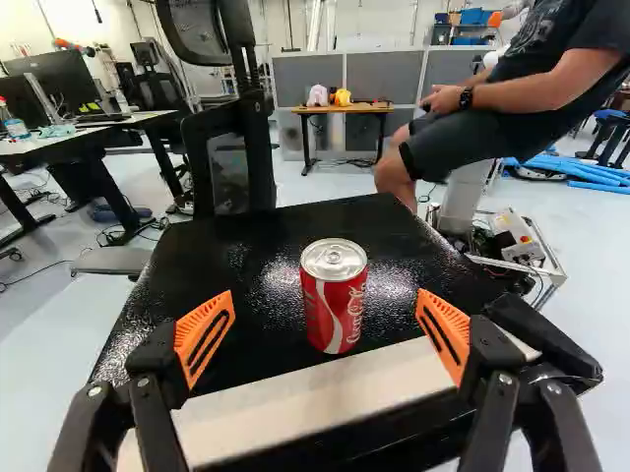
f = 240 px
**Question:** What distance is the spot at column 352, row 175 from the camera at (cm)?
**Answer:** 286.5cm, roughly.

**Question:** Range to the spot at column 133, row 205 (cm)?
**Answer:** 232.0cm.

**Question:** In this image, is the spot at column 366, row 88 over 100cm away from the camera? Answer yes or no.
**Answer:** yes

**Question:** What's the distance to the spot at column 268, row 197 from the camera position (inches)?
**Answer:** 29.0in from the camera.

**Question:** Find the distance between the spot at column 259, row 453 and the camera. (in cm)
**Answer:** Roughly 17.6cm.

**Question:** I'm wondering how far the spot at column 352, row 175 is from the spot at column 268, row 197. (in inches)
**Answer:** My estimate is 90.6in.

